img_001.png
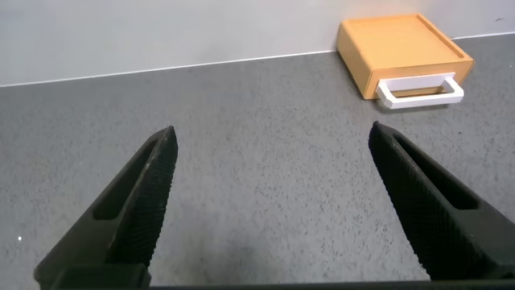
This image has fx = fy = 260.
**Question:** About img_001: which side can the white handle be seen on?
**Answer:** right

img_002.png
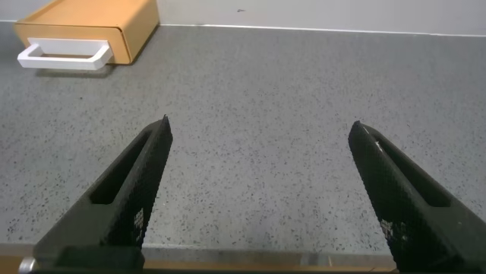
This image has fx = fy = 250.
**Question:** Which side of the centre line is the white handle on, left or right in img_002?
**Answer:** left

